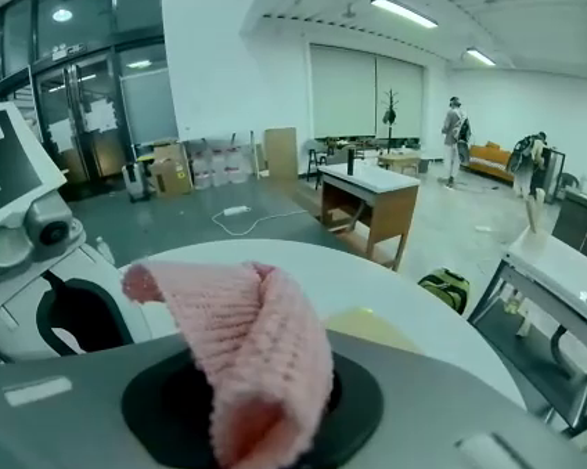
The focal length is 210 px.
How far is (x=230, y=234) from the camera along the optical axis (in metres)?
1.783

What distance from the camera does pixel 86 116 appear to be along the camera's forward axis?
2062 mm

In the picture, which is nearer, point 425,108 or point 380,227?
point 380,227

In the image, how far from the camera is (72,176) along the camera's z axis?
91.05 inches

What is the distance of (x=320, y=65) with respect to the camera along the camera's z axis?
10.616 ft

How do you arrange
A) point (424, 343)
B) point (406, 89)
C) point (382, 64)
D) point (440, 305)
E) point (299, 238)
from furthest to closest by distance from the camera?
point (406, 89)
point (382, 64)
point (299, 238)
point (440, 305)
point (424, 343)

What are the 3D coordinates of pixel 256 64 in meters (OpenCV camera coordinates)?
(-0.504, -2.741, 2.708)

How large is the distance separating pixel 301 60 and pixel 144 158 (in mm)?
3152

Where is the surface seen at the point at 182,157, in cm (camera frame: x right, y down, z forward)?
(-156.6, -109.8, 256.6)

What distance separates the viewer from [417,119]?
189.04 inches

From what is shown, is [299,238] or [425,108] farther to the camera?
[425,108]

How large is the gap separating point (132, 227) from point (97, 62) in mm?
2955

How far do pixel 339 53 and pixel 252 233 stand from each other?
401.6cm

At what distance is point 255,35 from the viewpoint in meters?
2.473

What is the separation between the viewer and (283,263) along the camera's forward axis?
0.285 meters

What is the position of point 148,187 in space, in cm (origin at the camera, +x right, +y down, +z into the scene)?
(-211.2, -67.2, 256.4)

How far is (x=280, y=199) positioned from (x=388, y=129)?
12.548 ft

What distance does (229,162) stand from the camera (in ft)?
9.414

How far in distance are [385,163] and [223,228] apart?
341.3cm

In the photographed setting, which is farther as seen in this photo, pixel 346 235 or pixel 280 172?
pixel 280 172

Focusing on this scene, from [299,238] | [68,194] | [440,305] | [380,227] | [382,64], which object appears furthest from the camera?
[382,64]

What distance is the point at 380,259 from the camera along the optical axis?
1567mm

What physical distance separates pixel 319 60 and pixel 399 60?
2306 millimetres
